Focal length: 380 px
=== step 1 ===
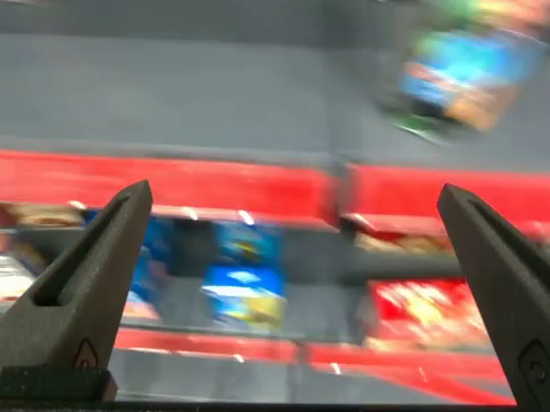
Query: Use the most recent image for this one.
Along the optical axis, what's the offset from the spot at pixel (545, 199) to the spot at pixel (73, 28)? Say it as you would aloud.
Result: nine centimetres
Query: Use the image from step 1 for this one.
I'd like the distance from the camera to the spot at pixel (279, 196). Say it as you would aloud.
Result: twenty-eight centimetres
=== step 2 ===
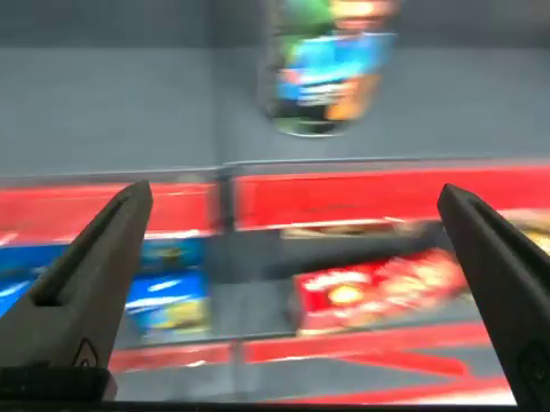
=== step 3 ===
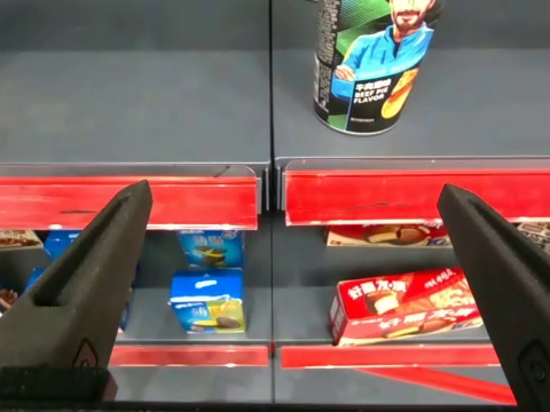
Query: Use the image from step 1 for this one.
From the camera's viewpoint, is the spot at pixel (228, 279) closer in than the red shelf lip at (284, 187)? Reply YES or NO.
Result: NO
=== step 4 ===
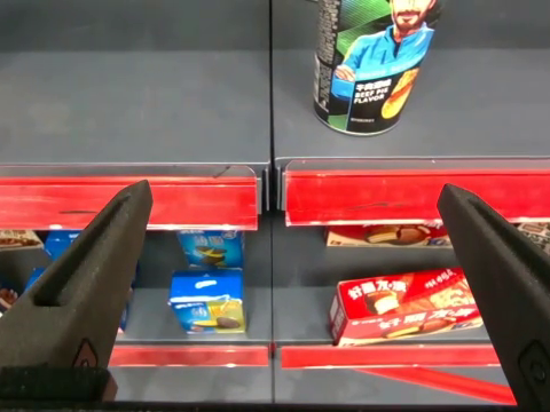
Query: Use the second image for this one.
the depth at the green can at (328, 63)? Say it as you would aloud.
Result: twenty-three centimetres
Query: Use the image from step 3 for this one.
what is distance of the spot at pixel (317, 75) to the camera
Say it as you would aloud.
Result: twenty-six centimetres
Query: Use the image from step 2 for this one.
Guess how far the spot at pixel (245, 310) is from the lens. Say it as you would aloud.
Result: sixty centimetres
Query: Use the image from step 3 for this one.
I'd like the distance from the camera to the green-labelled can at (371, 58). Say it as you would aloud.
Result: twenty-three centimetres
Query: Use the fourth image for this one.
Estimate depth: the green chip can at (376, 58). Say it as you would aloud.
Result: twenty-three centimetres
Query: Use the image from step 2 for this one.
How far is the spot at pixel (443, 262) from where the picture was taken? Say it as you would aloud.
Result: fifty-five centimetres
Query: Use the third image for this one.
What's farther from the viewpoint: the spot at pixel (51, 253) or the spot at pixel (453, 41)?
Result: the spot at pixel (51, 253)
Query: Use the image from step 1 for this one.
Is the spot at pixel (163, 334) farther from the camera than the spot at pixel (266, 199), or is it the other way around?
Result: the spot at pixel (163, 334)
